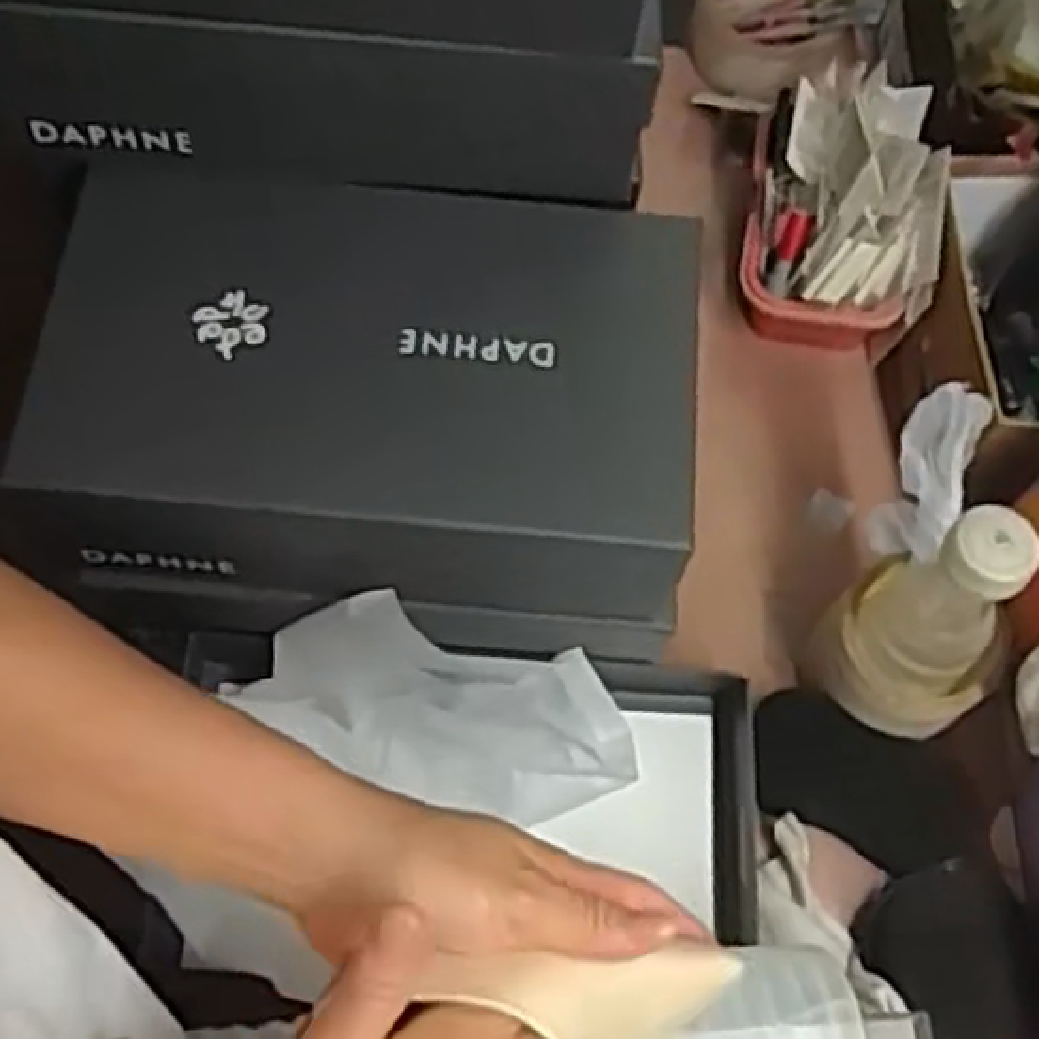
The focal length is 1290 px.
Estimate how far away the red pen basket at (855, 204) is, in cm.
80.3
